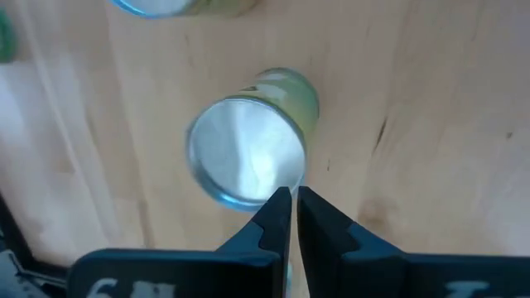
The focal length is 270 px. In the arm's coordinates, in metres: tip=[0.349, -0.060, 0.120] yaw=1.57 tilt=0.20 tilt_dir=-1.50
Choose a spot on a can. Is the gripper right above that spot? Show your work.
Can: at (249, 133)
Spot straight below the gripper: (298, 171)
Error right in the image ≈ -0.025 m
Error up in the image ≈ 0.018 m
Image right, in the arm's axes = (cos(yaw), sin(yaw)) = (cos(1.57), sin(1.57)) = (0.001, 1.000)
Image up, in the arm's axes = (-sin(yaw), cos(yaw)) = (-1.000, 0.001)
Move = error right × image right + error up × image up = -0.025 × (0.001, 1.000) + 0.018 × (-1.000, 0.001) = (-0.018, -0.025) m
New position = tip + move = (0.349, -0.060) + (-0.018, -0.025) = (0.331, -0.085) m
Length of the move = √((-0.018)² + (-0.025)²) = 0.031 m
Lined up (within 0.02 m)? 0.031 ≥ 0.02, so no
